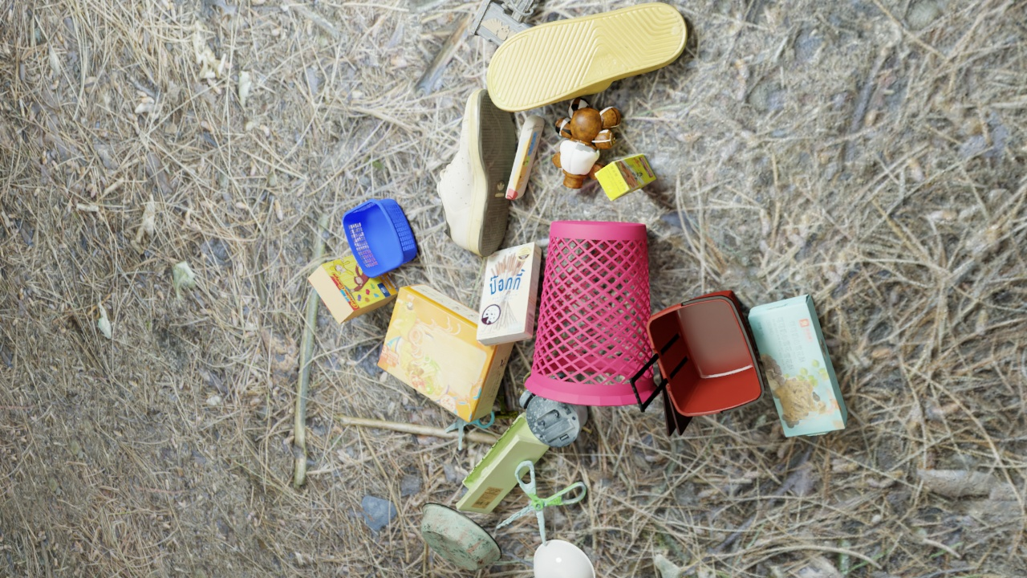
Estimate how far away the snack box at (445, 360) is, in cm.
116.4
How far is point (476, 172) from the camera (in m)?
1.04
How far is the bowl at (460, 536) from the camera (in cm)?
123.9
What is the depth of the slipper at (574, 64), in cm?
96.3
